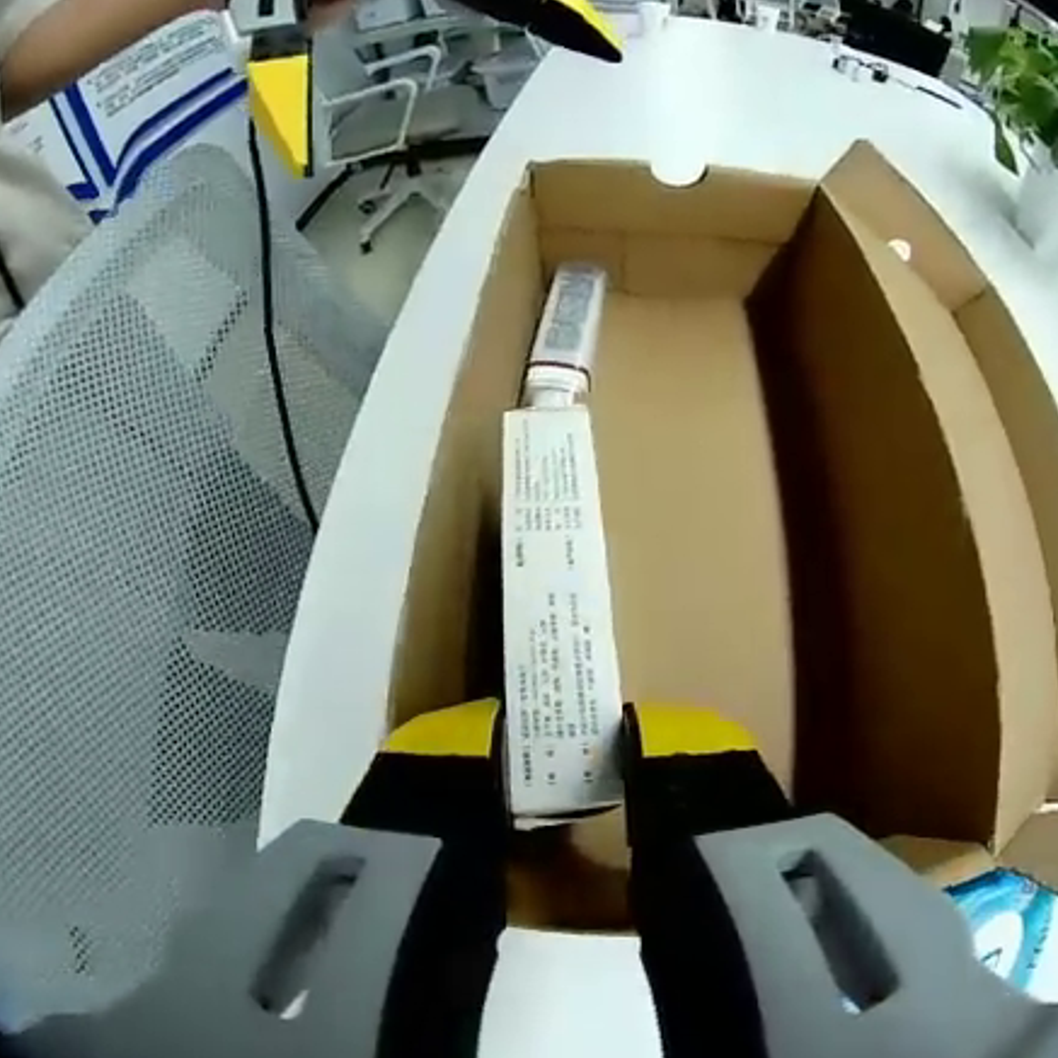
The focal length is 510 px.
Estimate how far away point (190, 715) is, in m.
0.17
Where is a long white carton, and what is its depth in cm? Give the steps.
Position in the image: (565, 635)
Edge pixels: (503, 614), (610, 612)
Apparent span = √((610 − 503)² + (614 − 612)²) = 107 px
Real span ≈ 2.7 cm
Distance = focal length × real span ÷ apparent span = 510 × 2.7 ÷ 107 = 12.9 cm
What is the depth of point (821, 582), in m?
0.19
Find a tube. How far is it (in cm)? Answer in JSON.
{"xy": [567, 330], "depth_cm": 23.4}
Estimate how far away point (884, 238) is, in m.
0.23
